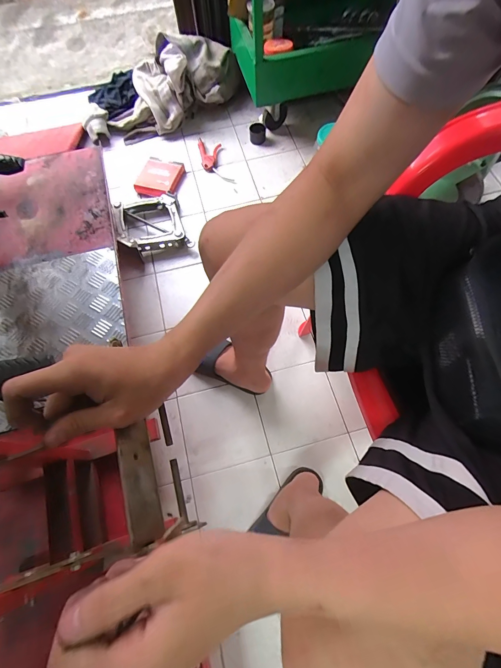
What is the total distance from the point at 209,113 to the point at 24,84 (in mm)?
807

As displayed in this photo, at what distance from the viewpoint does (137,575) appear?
17.7 centimetres

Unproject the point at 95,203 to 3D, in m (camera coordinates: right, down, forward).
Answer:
(-0.411, -0.346, 0.849)

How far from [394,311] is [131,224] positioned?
2.984 ft

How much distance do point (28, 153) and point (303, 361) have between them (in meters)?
1.260

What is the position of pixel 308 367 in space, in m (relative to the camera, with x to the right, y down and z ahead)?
(0.154, 0.089, 0.853)

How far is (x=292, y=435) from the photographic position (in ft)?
2.617

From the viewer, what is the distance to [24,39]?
1.395m

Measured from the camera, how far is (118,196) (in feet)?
3.592

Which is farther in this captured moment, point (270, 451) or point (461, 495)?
point (270, 451)

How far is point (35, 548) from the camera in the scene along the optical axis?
568mm

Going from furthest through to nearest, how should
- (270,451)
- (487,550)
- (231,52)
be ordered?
(231,52) > (270,451) > (487,550)

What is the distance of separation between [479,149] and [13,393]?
1.777 ft

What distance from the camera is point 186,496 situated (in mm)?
733

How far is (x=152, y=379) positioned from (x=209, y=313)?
0.078 m

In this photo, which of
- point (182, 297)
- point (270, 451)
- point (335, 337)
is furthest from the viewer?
point (182, 297)

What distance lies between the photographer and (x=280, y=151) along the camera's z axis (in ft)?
3.798

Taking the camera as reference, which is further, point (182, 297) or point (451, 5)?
point (182, 297)

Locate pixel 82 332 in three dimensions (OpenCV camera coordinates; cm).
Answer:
(-36.9, -0.4, 70.6)

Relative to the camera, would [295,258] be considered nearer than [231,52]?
Yes

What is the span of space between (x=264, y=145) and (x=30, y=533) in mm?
1274

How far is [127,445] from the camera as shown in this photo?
0.267m

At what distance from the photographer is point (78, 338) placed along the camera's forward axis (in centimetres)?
70.3
